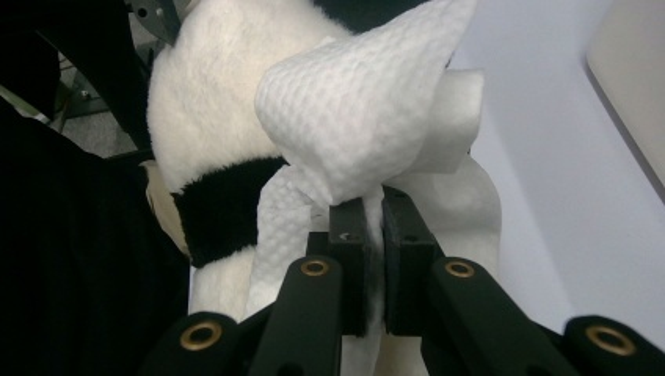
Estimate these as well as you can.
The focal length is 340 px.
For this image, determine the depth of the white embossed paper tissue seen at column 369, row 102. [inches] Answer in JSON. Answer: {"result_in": 3.2}
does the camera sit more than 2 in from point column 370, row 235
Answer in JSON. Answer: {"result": true}
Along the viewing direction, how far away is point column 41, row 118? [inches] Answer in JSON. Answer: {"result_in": 45.0}
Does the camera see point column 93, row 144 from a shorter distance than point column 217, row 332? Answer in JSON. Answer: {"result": false}
